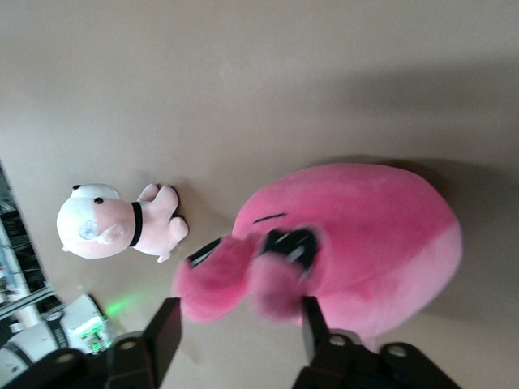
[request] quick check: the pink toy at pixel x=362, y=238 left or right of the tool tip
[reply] right
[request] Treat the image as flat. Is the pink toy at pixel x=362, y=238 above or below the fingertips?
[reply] above
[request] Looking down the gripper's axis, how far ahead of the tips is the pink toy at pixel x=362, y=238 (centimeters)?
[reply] 3 centimeters
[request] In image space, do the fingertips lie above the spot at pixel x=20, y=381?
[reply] yes
